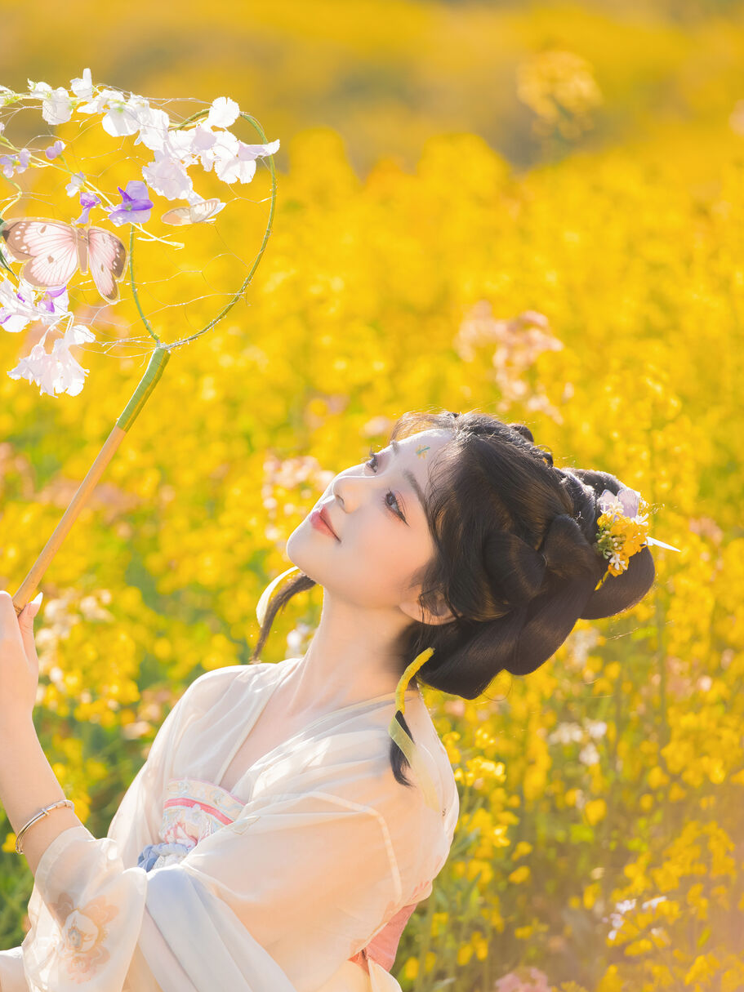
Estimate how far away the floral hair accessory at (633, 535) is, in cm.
682.0
